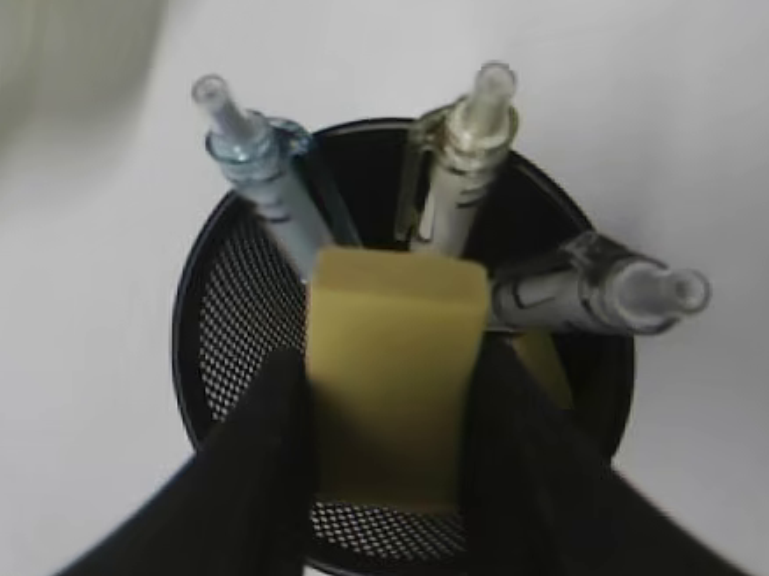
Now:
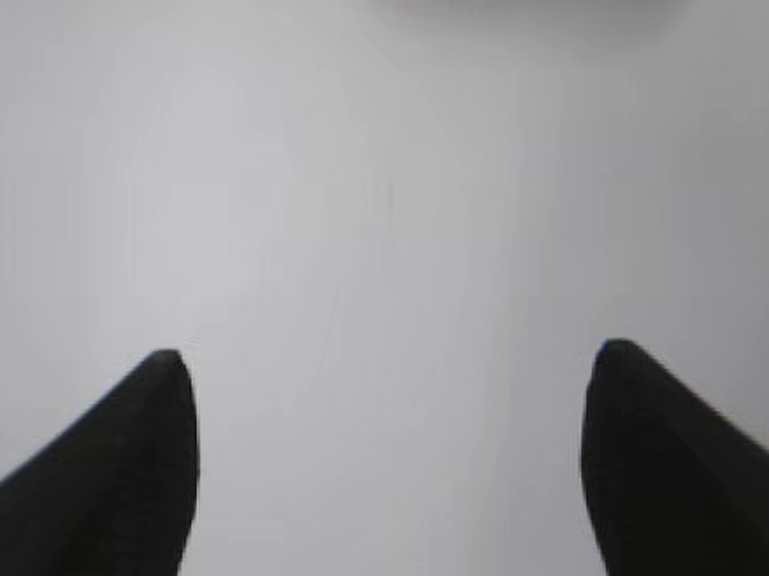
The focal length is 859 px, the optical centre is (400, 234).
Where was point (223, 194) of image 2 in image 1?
out of view
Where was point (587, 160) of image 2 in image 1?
out of view
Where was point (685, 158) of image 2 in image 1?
out of view
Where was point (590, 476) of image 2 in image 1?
on the gripper
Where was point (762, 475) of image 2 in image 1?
on the gripper
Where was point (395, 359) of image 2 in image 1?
out of view
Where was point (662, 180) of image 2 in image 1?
out of view
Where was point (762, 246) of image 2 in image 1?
out of view
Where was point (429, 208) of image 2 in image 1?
out of view
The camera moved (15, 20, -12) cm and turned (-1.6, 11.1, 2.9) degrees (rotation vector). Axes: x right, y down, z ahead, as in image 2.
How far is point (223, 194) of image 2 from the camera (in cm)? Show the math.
Match in image 1: out of view, so can't triangulate
Depth by eye ≈ 37.2 cm
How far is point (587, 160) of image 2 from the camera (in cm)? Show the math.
Match in image 1: out of view, so can't triangulate
Depth by eye ≈ 36.8 cm
